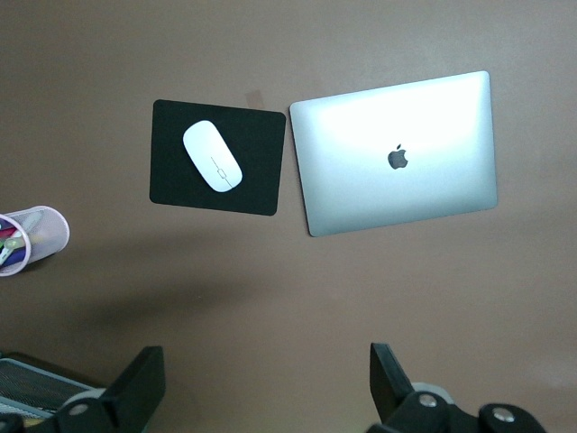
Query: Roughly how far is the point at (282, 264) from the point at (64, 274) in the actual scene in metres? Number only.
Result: 0.371
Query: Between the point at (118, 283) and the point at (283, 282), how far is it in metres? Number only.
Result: 0.280
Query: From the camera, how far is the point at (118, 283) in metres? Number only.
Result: 0.590
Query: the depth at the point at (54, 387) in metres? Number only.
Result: 0.576
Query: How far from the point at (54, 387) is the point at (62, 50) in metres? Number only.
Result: 0.540
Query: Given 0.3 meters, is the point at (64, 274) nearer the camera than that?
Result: No
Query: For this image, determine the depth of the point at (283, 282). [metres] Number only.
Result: 0.586
